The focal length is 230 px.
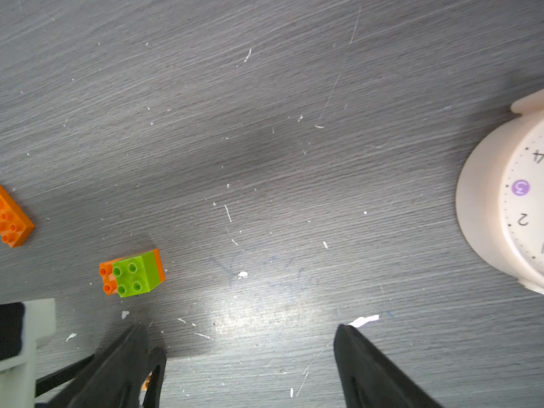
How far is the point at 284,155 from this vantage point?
207 mm

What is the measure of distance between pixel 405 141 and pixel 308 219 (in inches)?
3.83

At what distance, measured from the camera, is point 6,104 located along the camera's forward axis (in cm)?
22.8

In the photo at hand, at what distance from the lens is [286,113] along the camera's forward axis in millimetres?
205

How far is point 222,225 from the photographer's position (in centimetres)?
21.6

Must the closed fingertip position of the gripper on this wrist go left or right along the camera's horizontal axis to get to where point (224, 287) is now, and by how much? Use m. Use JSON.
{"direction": "left", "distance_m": 0.037}

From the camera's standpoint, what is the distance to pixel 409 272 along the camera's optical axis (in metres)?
0.205

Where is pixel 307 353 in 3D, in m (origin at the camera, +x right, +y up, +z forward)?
(0.031, -0.130, 0.217)

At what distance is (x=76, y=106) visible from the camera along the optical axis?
0.221 meters

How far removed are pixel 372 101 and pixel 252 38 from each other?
0.116m

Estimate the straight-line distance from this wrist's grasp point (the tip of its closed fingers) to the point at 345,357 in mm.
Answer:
39

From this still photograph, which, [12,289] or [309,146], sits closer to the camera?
[309,146]

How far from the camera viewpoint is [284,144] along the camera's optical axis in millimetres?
207

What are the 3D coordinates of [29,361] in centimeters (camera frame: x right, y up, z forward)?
(-14.1, -8.6, 11.8)

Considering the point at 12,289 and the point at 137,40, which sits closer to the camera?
the point at 137,40

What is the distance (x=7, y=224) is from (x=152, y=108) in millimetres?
209

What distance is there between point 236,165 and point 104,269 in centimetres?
16.4

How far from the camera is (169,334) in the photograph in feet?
0.747

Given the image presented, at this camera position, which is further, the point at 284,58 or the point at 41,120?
the point at 41,120

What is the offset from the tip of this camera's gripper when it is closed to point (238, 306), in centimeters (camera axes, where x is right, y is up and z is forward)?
(-2.4, -4.2, 12.5)

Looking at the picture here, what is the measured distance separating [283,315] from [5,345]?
0.190 m

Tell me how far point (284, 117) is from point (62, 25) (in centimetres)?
25.2

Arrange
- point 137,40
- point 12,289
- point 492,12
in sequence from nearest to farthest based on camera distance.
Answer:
point 492,12
point 137,40
point 12,289

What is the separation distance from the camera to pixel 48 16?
8.56 inches

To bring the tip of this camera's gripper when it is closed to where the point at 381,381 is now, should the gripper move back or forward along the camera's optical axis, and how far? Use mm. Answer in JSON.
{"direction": "back", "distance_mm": 23}

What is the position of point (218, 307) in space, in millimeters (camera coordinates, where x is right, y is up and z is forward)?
(-54, -96, 222)

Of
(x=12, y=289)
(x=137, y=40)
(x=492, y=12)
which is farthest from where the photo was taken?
(x=12, y=289)
